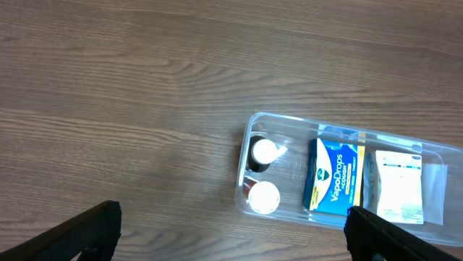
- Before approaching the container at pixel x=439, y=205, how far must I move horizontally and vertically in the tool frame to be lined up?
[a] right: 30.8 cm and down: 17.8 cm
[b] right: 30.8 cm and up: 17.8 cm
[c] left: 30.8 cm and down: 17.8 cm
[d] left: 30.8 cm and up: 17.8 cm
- [a]
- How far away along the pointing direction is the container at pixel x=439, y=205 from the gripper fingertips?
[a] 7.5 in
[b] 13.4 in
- [a]
